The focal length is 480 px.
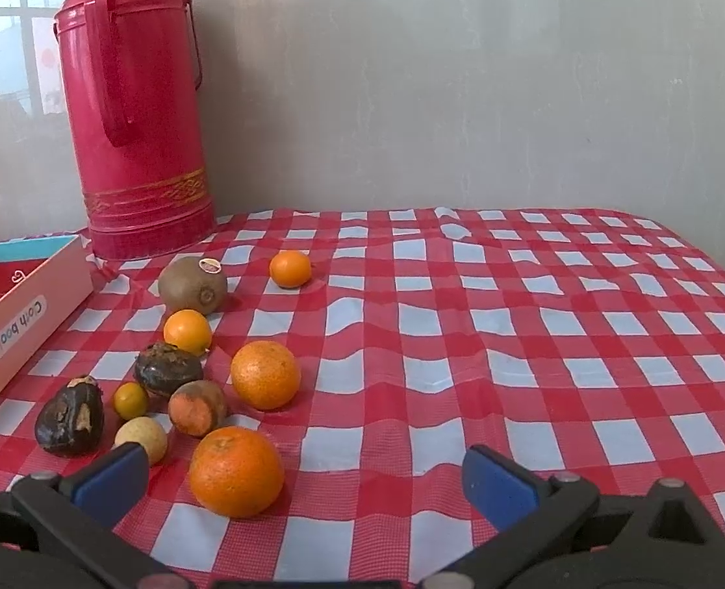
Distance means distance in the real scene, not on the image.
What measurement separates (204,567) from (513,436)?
17.0 centimetres

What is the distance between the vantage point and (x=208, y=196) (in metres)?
0.546

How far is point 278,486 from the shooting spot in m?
0.201

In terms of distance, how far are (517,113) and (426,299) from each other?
1.098ft

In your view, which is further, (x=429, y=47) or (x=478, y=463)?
(x=429, y=47)

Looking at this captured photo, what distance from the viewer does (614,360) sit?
310 millimetres

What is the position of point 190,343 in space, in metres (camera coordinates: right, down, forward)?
(-0.115, 0.032, 0.309)

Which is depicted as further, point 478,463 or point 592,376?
point 592,376

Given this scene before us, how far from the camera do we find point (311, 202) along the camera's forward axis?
629mm

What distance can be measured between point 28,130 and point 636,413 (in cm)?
80.7

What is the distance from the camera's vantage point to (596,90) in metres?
0.551

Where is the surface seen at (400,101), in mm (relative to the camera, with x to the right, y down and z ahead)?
(51, -241, 572)

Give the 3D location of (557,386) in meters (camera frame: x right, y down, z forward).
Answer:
(0.125, 0.056, 0.287)

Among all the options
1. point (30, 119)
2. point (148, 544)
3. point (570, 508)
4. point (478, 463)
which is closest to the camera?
point (570, 508)

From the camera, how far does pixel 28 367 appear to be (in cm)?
30.8

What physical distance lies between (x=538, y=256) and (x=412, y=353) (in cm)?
22.5

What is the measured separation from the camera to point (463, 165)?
605 mm

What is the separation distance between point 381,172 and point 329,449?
0.439 metres

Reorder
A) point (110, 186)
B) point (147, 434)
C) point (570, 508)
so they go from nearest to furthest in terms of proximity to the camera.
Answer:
1. point (570, 508)
2. point (147, 434)
3. point (110, 186)

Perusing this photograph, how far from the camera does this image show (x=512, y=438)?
0.802ft

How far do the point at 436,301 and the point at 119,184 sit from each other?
34.3cm

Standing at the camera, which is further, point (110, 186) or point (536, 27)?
point (536, 27)

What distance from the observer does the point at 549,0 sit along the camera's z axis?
50.3 cm
